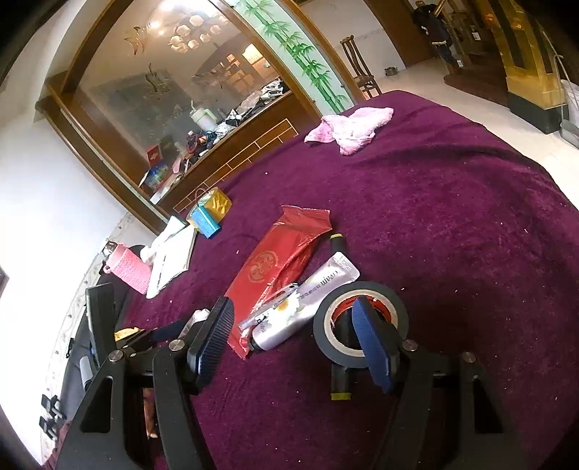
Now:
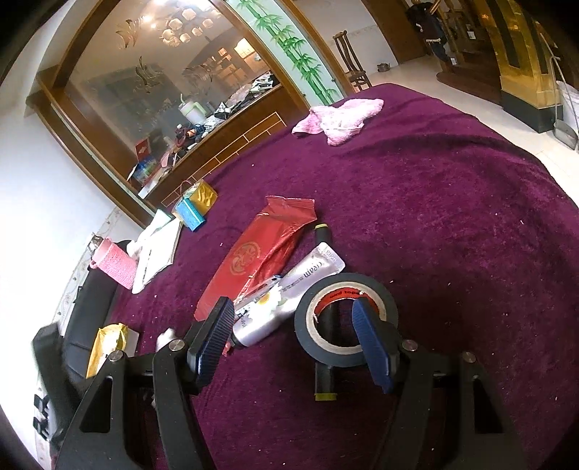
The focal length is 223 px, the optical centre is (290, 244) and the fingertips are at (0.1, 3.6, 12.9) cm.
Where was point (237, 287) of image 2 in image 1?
[256, 294]
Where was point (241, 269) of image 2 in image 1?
[259, 276]
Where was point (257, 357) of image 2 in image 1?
[274, 361]
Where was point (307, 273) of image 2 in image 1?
[324, 281]
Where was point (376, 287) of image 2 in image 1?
[389, 295]
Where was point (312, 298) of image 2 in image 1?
[329, 305]
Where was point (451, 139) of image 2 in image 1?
[458, 149]
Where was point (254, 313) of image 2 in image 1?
[273, 319]
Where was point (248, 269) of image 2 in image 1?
[267, 277]
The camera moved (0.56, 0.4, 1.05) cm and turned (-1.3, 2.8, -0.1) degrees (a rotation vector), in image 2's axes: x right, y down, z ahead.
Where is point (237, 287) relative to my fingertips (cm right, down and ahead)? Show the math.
Same point in image 1: (256, 294)
Lens distortion: small
Corrected for the turn = (256, 294) rotated by (1.3, -2.8, 0.1) degrees = (245, 289)
Parallax in x = 245 − 237 = 8 px, too small to triangulate
Depth ≈ 19.8 cm
Right of the camera ≈ -4.8 cm
Down from the camera ≈ 4.0 cm
From the fingertips = (right, down, depth) − fingertips = (-4.8, 4.0, 19.8) − (0.1, 3.6, 12.9) = (-4.9, 0.4, 6.9) cm
Would the fingertips close on that exact spot? no
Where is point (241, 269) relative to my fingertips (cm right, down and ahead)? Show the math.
Same point in image 1: (259, 276)
Lens distortion: small
Corrected for the turn = (259, 276) rotated by (1.3, -2.8, 0.1) degrees = (248, 271)
Parallax in x = 248 − 241 = 7 px, too small to triangulate
Depth ≈ 21.1 cm
Right of the camera ≈ -4.8 cm
Down from the camera ≈ 2.4 cm
From the fingertips = (right, down, depth) − fingertips = (-4.8, 2.4, 21.1) − (0.1, 3.6, 12.9) = (-4.9, -1.2, 8.2) cm
Would the fingertips close on that exact spot? no
